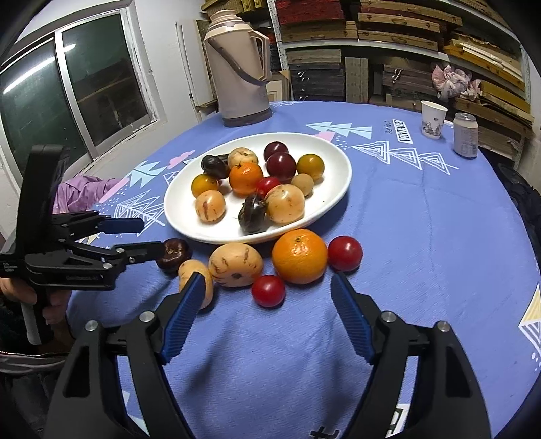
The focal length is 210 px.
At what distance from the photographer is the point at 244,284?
6.87 inches

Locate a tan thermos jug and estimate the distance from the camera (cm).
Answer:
(242, 68), 44.4 cm

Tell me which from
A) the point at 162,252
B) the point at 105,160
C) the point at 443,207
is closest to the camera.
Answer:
the point at 162,252

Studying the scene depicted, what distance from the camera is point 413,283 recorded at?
150 mm

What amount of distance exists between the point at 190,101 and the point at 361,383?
5.913 feet

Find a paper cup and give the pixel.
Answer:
[433, 119]

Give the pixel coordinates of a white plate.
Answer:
[335,189]

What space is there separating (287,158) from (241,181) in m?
0.067

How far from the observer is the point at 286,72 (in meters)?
1.180

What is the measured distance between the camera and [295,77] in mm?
1232

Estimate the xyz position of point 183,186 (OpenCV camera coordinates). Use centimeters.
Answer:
(-13.0, -5.5, 30.1)

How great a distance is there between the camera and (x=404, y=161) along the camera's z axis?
0.293 meters

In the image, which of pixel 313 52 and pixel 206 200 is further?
pixel 313 52

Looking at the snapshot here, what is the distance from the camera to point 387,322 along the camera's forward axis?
6.8cm

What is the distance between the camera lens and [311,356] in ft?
0.420

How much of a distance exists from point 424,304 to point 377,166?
23.1 cm

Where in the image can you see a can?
(466, 135)

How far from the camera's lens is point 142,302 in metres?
0.184

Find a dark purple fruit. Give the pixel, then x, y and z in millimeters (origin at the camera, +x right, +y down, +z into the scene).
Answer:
(174, 255), at (-99, 35, 204)

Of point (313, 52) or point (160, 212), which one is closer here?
point (160, 212)

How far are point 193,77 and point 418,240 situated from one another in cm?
179.6

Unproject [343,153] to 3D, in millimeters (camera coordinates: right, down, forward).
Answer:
(104, -95, 261)
